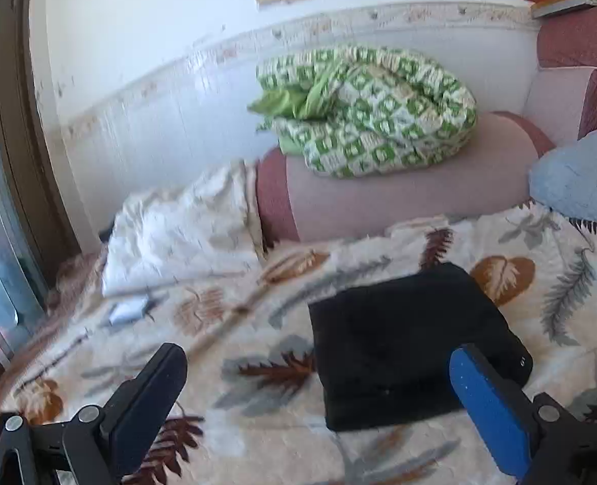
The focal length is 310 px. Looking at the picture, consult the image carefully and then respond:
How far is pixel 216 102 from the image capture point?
904mm

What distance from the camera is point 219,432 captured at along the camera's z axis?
0.891ft

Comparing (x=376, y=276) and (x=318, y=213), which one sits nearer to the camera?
(x=376, y=276)

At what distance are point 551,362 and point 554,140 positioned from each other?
716 mm

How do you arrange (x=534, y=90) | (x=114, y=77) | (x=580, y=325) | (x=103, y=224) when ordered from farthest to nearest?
1. (x=103, y=224)
2. (x=114, y=77)
3. (x=534, y=90)
4. (x=580, y=325)

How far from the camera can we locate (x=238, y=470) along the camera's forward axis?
0.226 metres

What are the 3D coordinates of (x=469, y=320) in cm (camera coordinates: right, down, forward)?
(17.3, 7.8, 27.8)

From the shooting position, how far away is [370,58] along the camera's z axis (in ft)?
1.794

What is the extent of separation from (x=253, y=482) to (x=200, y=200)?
0.601 m

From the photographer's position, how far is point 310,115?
65.6 cm

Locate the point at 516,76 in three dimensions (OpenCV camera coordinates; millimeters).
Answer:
(708, -564, 746)

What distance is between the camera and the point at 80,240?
1081 millimetres

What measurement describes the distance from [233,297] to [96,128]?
3.143ft

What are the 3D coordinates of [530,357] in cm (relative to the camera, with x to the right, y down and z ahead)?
(20.8, 10.3, 21.2)

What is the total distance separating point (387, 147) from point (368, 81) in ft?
0.467

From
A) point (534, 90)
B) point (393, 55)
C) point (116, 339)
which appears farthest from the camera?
point (534, 90)

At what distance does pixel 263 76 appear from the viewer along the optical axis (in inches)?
25.83

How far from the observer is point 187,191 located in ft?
2.573

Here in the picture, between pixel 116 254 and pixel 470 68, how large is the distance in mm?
1135

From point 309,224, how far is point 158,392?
0.624m

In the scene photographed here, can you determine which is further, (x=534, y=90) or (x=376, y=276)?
(x=534, y=90)

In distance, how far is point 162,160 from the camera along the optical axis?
3.280 feet

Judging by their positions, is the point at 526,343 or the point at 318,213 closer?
the point at 526,343
